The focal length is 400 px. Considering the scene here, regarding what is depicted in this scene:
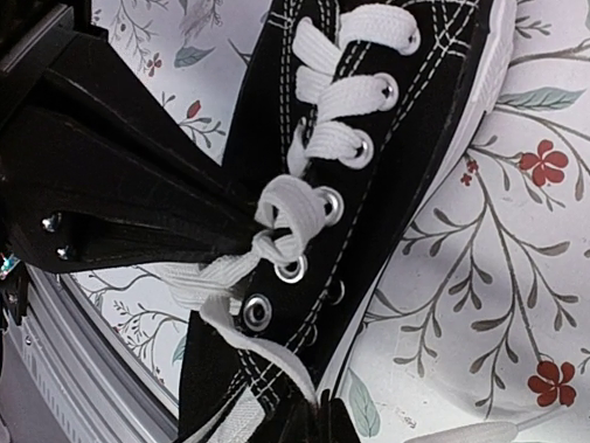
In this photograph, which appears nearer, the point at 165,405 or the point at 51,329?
the point at 165,405

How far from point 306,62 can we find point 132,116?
0.167 ft

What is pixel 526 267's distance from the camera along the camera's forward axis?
0.372 ft

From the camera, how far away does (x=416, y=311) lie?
13.4 cm

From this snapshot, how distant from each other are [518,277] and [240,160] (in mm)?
104

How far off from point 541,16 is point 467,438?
153 millimetres

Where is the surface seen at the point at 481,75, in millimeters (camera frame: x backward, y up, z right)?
(-96, 40, 51)

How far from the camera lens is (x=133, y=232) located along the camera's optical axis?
0.392ft

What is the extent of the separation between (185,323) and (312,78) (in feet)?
0.482

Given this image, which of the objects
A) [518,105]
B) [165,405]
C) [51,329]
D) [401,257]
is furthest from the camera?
[51,329]

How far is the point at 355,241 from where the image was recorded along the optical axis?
108mm

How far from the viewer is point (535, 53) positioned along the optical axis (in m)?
0.109

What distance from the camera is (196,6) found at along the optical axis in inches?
7.88

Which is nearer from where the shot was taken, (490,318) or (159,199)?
(159,199)

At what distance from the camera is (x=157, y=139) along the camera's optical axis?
0.099 meters

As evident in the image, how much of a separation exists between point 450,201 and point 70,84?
121 mm

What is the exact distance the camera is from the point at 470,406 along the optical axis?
0.122m

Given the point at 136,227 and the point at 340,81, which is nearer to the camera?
the point at 340,81

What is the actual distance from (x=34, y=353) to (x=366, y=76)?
418 millimetres

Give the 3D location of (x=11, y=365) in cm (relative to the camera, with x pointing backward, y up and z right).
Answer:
(-40.2, -18.6, -36.7)

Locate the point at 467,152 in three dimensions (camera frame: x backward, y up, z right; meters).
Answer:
(-0.124, 0.023, 0.058)

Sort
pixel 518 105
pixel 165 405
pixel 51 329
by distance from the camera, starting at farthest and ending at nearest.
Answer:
1. pixel 51 329
2. pixel 165 405
3. pixel 518 105

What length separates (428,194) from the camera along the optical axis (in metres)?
0.112
